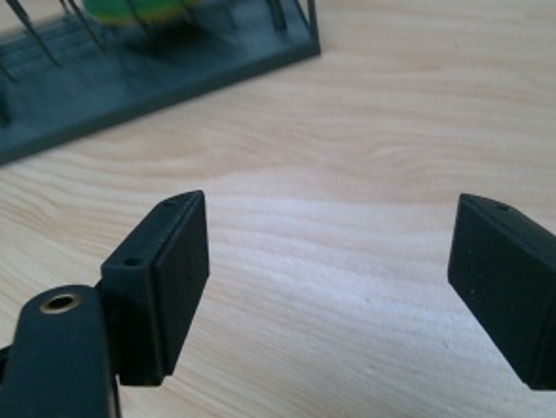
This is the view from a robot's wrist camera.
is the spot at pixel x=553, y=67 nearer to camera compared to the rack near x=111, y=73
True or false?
true

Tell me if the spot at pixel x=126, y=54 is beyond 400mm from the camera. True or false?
false

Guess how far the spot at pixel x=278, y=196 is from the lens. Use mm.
Maybe 210mm.

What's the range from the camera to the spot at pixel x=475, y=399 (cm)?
Approximately 14.0cm.

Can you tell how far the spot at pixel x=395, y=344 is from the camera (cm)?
15.7cm.

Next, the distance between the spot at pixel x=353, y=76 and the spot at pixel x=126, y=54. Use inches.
Close to 6.5in.

